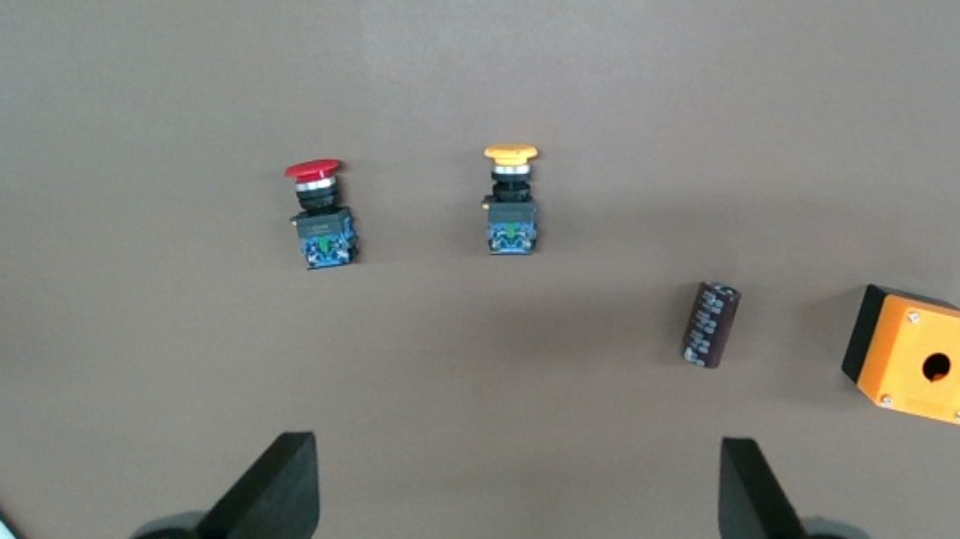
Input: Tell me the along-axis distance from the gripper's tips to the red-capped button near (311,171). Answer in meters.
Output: about 0.338 m
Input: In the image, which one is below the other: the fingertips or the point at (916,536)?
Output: the point at (916,536)
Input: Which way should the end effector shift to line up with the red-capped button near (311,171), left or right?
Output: left
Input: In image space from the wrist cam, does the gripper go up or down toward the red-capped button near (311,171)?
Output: up
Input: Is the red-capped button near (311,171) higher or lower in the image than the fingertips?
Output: higher
